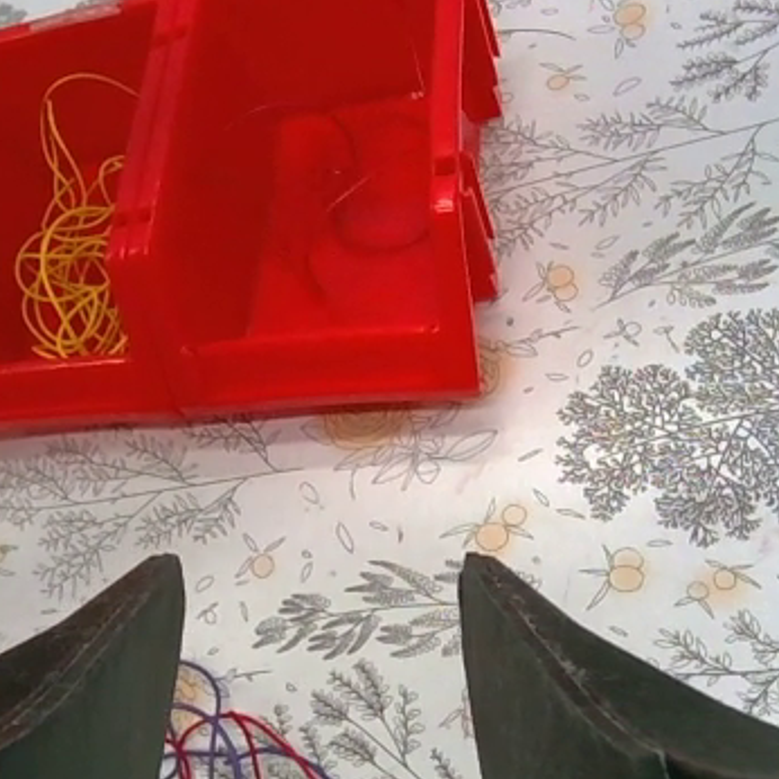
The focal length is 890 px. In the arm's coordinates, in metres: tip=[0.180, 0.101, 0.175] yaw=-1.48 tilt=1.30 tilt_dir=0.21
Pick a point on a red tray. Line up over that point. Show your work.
Red tray: pixel (305, 73)
Where the gripper would land: (511, 707)
Error right in the image: about -0.065 m
Error up in the image: about 0.274 m
Image right, in the arm's axes = (cos(yaw), sin(yaw)) = (cos(-1.48), sin(-1.48)) = (0.091, -0.996)
Image up, in the arm's axes = (-sin(yaw), cos(yaw)) = (0.996, 0.091)
Move = error right * image right + error up * image up = -0.065 * (0.091, -0.996) + 0.274 * (0.996, 0.091) = (0.267, 0.090) m
Target = tip + move = (0.180, 0.101) + (0.267, 0.090) = (0.447, 0.191) m
Length of the move = sqrt(0.267^2 + 0.090^2) = 0.282 m
Already lined up (within 0.02 m)? 0.282 >= 0.02, so no
